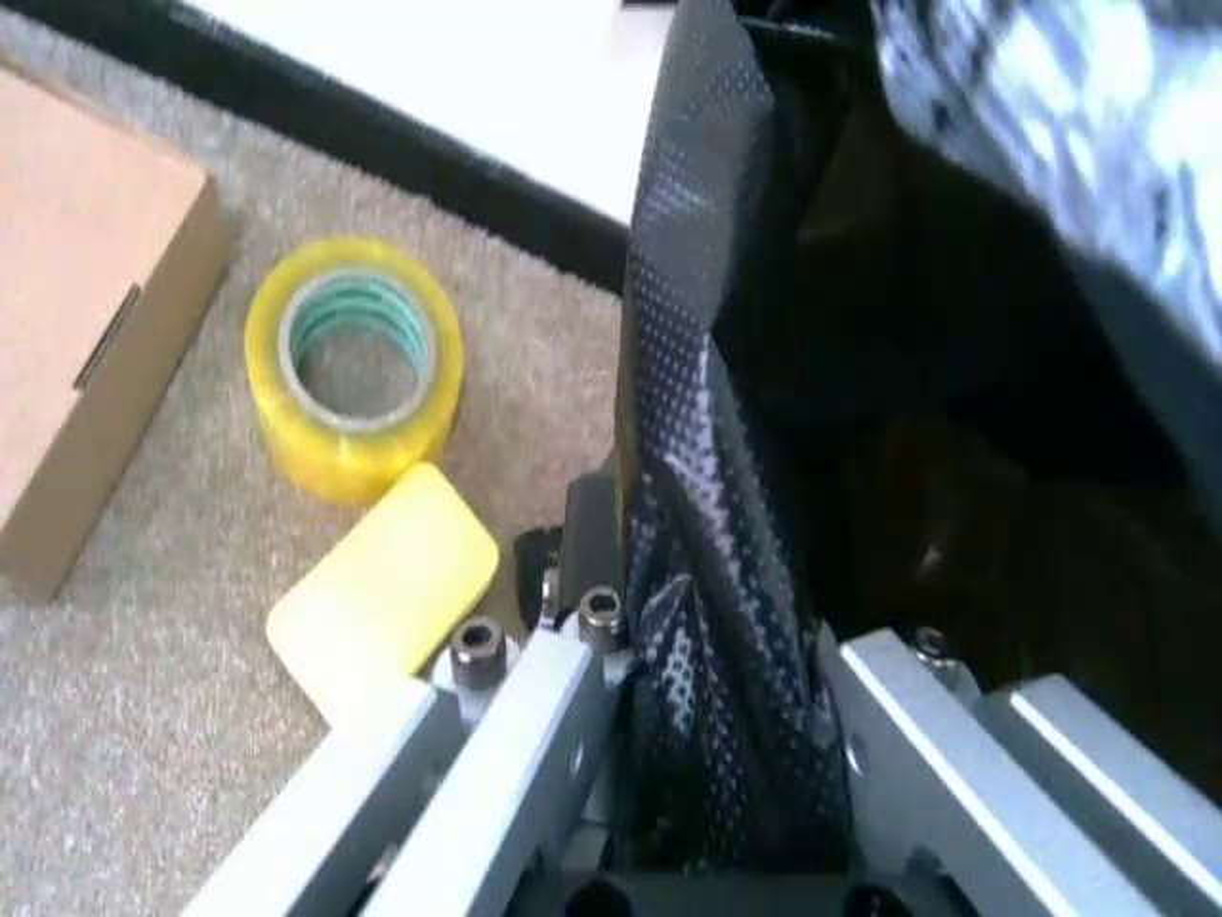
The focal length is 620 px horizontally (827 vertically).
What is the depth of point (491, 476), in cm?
41.7
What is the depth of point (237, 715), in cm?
32.1
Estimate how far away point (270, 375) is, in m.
0.344
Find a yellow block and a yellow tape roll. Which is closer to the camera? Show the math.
Yellow block: at (379, 602), depth ~ 33.5 cm
Yellow tape roll: at (337, 281), depth ~ 38.2 cm
Comparison: 33.5 < 38.2
Closer to the camera: yellow block
